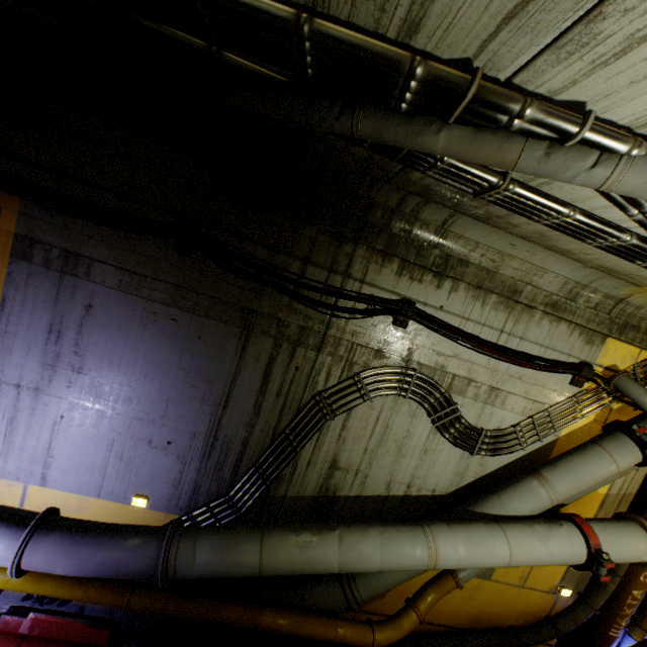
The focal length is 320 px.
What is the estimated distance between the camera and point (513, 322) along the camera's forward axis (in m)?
4.71

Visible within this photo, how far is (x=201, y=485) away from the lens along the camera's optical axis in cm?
466

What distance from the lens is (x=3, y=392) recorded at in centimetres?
414

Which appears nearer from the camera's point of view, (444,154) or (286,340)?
(444,154)

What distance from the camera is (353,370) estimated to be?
459cm

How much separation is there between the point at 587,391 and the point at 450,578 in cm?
344

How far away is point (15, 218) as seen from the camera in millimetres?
3803

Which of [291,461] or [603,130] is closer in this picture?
[603,130]

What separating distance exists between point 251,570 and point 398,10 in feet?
15.8

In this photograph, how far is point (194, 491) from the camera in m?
4.67

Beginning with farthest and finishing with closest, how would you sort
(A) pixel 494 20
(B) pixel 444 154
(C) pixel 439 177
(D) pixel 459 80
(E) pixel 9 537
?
(E) pixel 9 537 > (C) pixel 439 177 > (B) pixel 444 154 > (D) pixel 459 80 > (A) pixel 494 20

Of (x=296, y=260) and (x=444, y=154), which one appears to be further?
(x=296, y=260)

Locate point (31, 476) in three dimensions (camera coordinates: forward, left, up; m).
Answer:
(4.38, 3.95, -2.07)

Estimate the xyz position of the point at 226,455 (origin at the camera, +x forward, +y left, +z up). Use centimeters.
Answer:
(462, 138, -188)

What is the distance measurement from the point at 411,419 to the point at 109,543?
3976mm

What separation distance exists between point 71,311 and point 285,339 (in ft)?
8.82

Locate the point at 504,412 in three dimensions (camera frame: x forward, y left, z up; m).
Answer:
(4.97, -2.79, -1.38)

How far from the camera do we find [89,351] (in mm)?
4160

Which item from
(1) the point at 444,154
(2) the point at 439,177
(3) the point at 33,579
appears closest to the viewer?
(1) the point at 444,154

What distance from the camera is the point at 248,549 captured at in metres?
3.62

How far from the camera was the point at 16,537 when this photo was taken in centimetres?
332

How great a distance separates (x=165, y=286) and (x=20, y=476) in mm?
3284

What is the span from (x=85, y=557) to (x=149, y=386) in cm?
187
